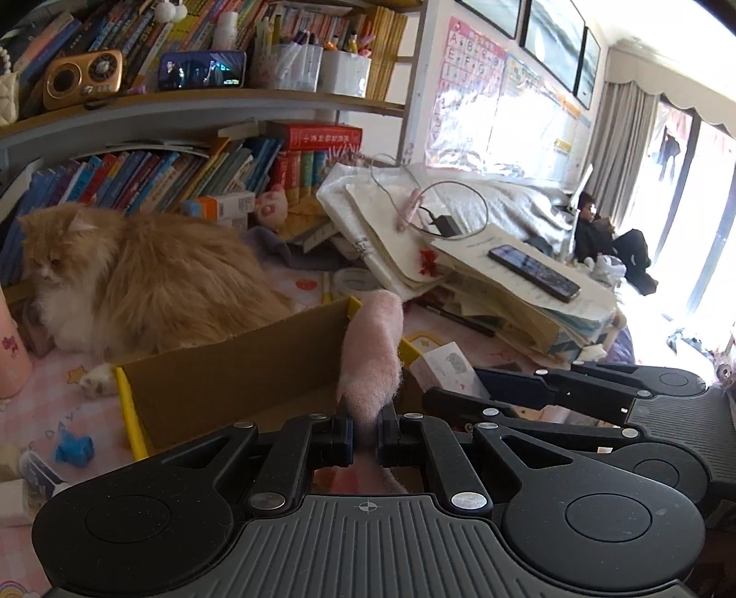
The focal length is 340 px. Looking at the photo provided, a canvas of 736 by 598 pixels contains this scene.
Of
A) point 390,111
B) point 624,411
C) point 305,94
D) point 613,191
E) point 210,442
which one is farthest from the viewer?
point 613,191

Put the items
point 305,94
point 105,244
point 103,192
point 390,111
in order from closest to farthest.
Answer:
point 105,244 < point 103,192 < point 305,94 < point 390,111

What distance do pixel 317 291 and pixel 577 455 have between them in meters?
0.53

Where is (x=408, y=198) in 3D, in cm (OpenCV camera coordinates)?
(7.8, -24.3, 66.9)

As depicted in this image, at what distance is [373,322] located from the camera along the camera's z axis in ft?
0.50

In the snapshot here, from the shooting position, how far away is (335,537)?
0.05 m

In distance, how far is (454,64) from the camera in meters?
1.07

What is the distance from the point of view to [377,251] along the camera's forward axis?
1.856 feet

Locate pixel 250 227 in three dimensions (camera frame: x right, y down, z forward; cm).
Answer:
(-24.0, -18.1, 64.4)

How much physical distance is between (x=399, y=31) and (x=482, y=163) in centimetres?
102.5

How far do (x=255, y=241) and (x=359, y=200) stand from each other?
21.2cm

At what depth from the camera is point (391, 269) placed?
556 millimetres

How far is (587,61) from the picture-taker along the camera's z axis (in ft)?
5.72

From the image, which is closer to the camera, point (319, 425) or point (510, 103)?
point (319, 425)

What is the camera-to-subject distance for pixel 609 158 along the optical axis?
2549 mm

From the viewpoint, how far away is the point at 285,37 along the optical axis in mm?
449

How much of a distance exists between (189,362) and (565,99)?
2696 millimetres

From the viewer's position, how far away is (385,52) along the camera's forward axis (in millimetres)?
634

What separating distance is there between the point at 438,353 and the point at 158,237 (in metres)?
0.40

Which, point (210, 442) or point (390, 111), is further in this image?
point (390, 111)

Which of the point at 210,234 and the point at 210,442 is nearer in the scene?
the point at 210,442

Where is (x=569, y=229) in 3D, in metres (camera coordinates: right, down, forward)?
(1.252, -0.552, 1.854)

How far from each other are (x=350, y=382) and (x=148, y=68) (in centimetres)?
63.1
